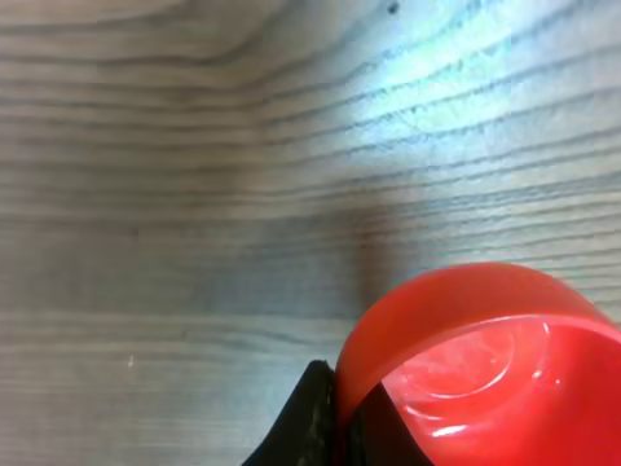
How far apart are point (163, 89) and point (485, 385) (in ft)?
0.46

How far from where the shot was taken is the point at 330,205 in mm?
161

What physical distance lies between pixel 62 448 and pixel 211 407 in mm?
75

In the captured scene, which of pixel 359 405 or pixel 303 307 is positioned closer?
pixel 359 405

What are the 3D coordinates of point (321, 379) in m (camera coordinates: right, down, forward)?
(0.002, 0.029, 0.082)

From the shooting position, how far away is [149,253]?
0.17 meters

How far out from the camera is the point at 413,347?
74 millimetres

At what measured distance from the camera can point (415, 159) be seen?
0.504 ft

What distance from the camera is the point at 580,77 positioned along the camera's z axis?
0.14 meters

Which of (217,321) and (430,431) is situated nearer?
(430,431)

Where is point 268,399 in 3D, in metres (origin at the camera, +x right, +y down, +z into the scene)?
(-0.019, 0.075, 0.191)

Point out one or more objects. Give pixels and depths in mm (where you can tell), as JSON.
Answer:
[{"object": "wood-grain table", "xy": [190, 154], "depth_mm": 158}, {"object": "red scoop cup", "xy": [515, 363]}]

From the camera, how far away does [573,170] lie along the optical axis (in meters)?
0.15

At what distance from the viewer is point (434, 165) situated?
0.505ft

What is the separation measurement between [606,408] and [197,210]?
0.470 ft

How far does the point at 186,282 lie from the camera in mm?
174

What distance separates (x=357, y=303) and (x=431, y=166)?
63mm

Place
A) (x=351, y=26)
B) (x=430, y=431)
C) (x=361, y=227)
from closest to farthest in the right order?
(x=430, y=431) < (x=351, y=26) < (x=361, y=227)
